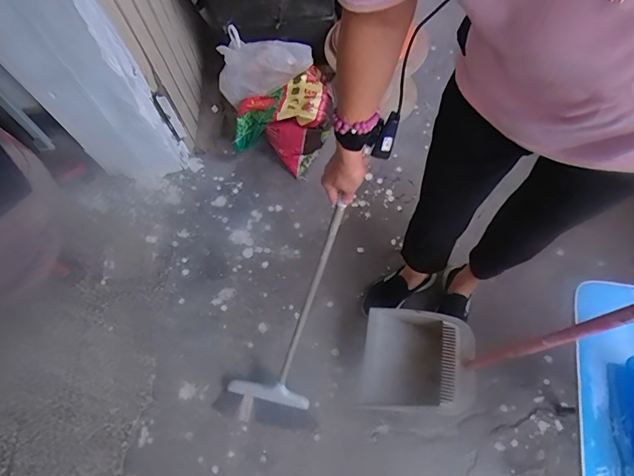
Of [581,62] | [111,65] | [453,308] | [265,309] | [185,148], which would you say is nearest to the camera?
[581,62]

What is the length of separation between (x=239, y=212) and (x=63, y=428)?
2.647 ft

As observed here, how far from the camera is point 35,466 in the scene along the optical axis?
1164 millimetres

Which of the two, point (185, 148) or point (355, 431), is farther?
point (185, 148)

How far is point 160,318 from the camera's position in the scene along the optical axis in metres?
1.310

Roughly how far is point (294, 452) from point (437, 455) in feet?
1.255

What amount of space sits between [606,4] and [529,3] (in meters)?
0.051

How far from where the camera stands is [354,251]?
1.385 m

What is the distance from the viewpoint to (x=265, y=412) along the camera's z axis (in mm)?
1204

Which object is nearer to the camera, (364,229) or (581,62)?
(581,62)

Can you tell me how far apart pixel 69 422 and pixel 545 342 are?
1.234m

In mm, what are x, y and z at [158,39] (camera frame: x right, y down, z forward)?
(-498, -624, 1345)

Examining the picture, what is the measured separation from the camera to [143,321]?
130.5 centimetres

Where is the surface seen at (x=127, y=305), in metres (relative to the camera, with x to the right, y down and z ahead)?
(-0.586, 0.209, 1.329)

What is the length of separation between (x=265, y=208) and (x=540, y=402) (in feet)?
3.290

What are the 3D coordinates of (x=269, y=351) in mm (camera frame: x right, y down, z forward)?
(-141, 335, 1268)

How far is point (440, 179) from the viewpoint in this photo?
32.20 inches

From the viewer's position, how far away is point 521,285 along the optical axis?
133.4cm

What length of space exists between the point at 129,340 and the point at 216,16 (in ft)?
3.499

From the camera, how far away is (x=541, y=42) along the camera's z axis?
0.336 m

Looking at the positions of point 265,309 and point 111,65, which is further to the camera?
point 265,309

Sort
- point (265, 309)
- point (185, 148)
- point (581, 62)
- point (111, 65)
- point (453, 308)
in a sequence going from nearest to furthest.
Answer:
point (581, 62)
point (111, 65)
point (453, 308)
point (265, 309)
point (185, 148)

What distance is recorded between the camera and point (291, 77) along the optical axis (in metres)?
1.427
